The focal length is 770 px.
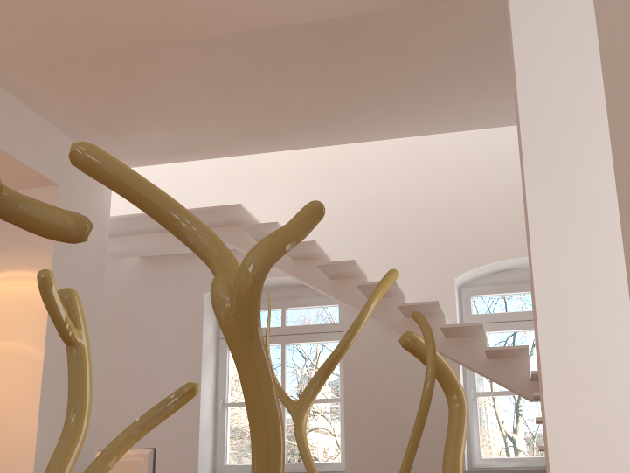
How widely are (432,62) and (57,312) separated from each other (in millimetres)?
4534

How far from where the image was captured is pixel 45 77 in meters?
4.93

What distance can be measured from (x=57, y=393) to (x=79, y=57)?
7.37 feet

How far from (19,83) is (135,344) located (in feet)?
9.67

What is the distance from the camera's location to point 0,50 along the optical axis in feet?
12.7

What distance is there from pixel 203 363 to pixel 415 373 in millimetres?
1931

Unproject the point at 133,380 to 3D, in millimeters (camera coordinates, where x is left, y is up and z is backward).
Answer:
(1649, -1312, -7100)

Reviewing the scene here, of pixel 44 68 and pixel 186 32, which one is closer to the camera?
pixel 186 32

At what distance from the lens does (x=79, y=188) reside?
230 inches

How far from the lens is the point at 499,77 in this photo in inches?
193

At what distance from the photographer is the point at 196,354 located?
7.02 metres

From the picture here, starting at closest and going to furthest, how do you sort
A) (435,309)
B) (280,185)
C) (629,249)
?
(629,249) < (435,309) < (280,185)

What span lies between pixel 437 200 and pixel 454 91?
1.88 meters

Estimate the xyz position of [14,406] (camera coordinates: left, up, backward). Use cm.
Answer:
(197, -112, -517)

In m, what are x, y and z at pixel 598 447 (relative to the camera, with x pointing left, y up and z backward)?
(-0.86, -0.64, -2.31)

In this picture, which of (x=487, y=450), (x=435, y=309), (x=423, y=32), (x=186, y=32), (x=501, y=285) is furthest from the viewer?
(x=487, y=450)

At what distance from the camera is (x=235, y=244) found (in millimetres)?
6486

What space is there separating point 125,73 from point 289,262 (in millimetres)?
2109

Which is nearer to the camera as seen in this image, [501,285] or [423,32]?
[423,32]

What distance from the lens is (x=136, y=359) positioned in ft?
23.5

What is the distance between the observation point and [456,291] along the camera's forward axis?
22.0 feet

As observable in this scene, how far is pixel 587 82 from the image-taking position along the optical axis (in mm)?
2660

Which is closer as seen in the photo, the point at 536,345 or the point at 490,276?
the point at 536,345
